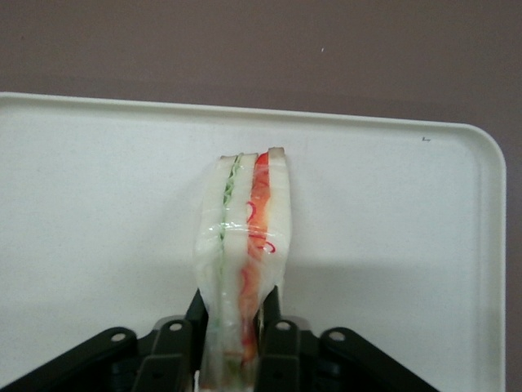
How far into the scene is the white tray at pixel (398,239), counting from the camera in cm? 22.8 cm
